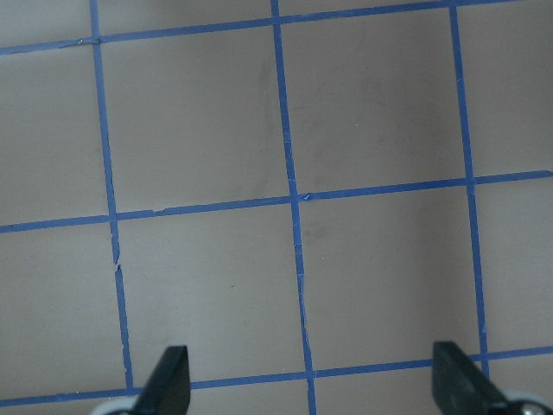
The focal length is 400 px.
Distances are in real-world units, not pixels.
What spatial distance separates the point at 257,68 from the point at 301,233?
0.744 feet

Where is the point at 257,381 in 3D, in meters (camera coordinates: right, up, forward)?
(-0.028, -0.233, 0.539)

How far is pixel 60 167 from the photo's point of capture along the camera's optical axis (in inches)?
21.08

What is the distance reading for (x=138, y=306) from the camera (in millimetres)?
538

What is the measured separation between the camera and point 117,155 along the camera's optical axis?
535 mm

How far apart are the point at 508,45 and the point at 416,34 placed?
0.124m

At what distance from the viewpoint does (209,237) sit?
1.760 feet

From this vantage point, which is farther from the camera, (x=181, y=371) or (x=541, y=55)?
(x=541, y=55)

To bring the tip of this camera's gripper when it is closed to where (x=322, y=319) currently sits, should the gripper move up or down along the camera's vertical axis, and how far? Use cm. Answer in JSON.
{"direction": "down", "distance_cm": 9.0}

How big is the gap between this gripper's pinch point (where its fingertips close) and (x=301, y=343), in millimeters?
398

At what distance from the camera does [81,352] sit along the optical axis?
1.771 feet

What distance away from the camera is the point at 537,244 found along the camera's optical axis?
1.751 ft

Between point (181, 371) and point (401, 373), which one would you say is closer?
point (181, 371)

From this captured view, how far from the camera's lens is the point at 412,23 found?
0.530 meters

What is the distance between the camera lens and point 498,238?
0.534 meters

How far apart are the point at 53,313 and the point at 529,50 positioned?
0.726 metres

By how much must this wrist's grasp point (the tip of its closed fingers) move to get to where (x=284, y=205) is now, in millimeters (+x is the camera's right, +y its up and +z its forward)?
(-3, 62, 374)

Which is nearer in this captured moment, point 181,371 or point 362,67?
point 181,371

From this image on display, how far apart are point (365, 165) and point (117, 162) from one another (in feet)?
1.080

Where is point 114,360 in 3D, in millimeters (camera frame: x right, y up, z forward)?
(-220, -205, 540)

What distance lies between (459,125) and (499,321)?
26.7 centimetres

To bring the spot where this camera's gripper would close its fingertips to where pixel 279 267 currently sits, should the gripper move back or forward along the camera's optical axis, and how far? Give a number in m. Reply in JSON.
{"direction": "forward", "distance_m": 0.376}

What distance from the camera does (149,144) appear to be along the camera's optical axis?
21.04 inches

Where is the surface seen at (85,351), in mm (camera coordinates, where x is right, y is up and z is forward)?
(-260, -192, 540)

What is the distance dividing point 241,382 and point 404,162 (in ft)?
1.202
